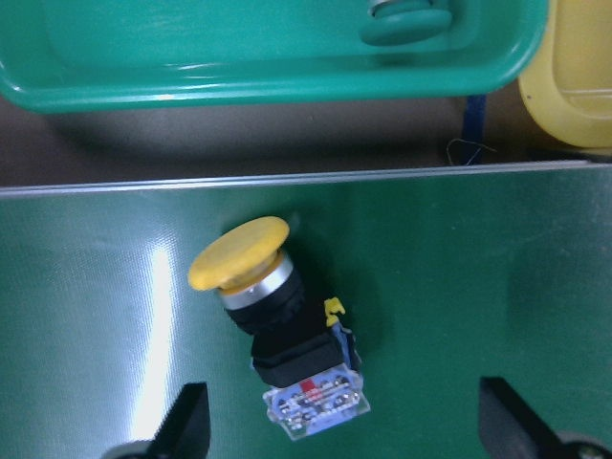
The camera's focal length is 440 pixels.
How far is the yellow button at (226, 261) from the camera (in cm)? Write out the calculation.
Real size: about 4.0 cm
Endpoints: (188, 281), (287, 231)
Apparent size = sqrt((287 - 188)^2 + (281 - 231)^2) = 111 px
Depth = focal length * real size / apparent size = 440 * 4.0 / 111 = 15.9 cm
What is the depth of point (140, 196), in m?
0.173
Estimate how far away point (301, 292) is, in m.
0.168
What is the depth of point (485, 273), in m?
0.174
